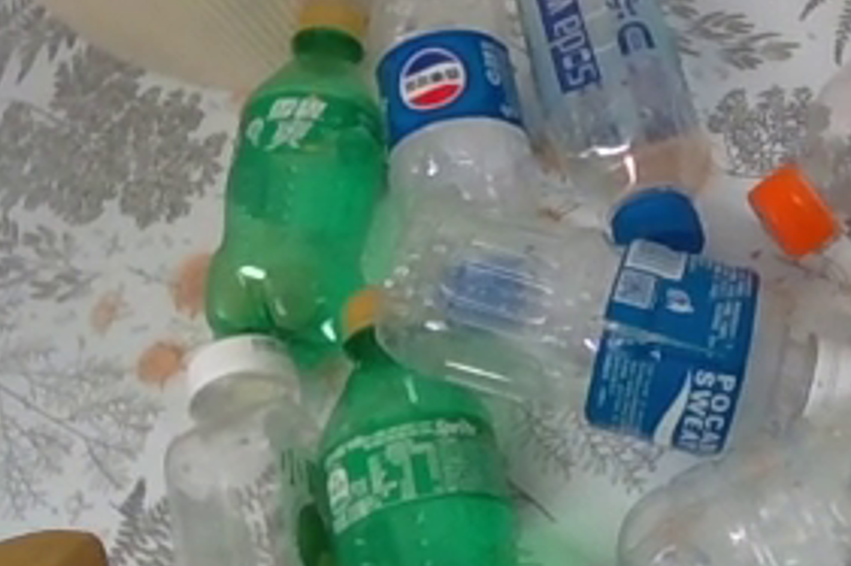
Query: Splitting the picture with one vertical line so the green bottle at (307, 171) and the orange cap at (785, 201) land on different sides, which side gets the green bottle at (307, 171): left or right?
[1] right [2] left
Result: [2]
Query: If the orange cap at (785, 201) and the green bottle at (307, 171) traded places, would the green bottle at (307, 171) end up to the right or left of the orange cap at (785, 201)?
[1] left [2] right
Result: [2]
